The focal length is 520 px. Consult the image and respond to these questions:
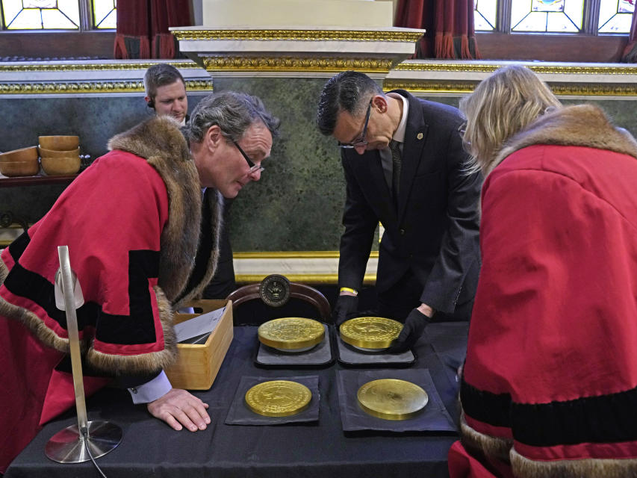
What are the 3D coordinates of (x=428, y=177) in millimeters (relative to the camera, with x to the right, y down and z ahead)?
(431, -242, 2054)

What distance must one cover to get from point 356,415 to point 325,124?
3.72 feet

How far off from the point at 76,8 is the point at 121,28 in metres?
0.61

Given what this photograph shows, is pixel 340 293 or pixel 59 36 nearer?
pixel 340 293

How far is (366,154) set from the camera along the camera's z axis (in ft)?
6.99

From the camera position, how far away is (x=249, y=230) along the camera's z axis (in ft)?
10.4

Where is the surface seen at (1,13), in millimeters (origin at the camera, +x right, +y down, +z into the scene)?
(-2244, -1601, 3662)

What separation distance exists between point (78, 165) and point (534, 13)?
366 centimetres

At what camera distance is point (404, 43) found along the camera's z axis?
9.35ft

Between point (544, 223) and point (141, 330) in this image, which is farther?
point (141, 330)

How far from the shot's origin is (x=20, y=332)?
4.78ft

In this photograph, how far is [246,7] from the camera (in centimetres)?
283

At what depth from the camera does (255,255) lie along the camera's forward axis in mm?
3178

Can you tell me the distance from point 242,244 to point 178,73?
104 cm

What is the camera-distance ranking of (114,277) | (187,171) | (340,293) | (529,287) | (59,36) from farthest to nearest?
1. (59,36)
2. (340,293)
3. (187,171)
4. (114,277)
5. (529,287)

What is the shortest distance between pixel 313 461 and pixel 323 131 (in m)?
1.27

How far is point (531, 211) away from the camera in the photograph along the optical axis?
1046 mm

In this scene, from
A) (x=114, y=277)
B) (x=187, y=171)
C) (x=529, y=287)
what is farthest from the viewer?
(x=187, y=171)

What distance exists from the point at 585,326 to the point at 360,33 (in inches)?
87.1

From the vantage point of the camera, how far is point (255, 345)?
164 centimetres

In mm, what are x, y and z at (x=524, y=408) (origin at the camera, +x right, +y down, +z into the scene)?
(386, 317, 983)

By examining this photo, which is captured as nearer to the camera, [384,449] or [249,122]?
[384,449]

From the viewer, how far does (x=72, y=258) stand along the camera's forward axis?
1271mm
